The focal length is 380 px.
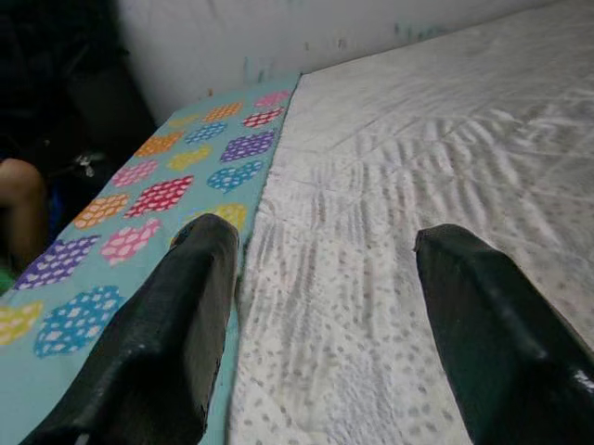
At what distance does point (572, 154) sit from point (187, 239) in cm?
60.3

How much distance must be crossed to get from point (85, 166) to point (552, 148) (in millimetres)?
1314

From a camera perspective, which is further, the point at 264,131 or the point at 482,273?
the point at 264,131

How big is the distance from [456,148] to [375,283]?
323mm

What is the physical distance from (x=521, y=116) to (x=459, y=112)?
0.372 ft

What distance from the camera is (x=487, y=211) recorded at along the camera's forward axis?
478mm

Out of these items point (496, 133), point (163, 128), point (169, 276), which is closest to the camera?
point (169, 276)

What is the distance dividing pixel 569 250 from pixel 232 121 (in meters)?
0.933

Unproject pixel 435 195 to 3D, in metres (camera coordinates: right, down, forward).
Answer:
(0.198, -0.035, 0.538)

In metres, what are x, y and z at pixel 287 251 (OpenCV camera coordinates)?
(-0.014, 0.046, 0.535)

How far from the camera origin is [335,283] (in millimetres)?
455

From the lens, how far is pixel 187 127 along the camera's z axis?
1200 mm

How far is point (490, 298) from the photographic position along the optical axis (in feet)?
0.221

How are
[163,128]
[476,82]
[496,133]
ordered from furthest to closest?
[163,128] > [476,82] > [496,133]

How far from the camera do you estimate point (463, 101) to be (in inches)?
30.47

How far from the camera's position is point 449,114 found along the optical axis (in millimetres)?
745

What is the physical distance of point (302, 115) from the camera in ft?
3.320

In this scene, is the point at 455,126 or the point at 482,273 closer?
the point at 482,273

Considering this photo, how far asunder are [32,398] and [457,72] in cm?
102.4

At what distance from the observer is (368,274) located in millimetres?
450

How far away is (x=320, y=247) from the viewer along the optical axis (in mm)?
522

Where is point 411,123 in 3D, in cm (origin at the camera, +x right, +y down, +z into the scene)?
(23.0, -19.2, 75.9)

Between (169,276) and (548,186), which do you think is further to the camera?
(548,186)
